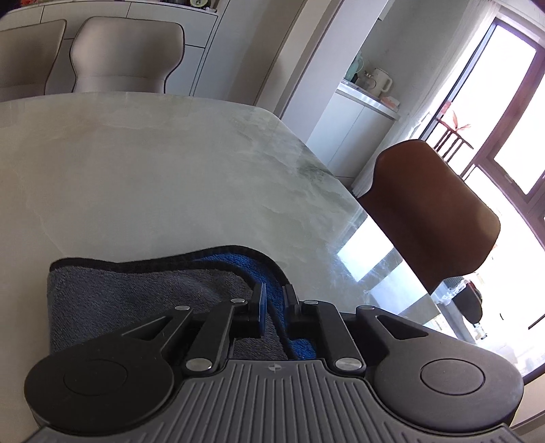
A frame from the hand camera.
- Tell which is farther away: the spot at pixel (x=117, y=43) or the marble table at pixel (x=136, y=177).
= spot at pixel (x=117, y=43)
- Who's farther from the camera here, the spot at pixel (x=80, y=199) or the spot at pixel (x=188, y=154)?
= spot at pixel (x=188, y=154)
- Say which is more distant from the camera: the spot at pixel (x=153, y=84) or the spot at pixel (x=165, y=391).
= spot at pixel (x=153, y=84)
